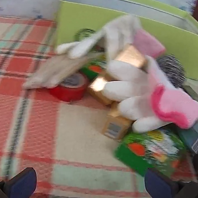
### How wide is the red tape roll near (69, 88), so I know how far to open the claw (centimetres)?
3.0

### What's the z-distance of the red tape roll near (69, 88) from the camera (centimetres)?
24.7

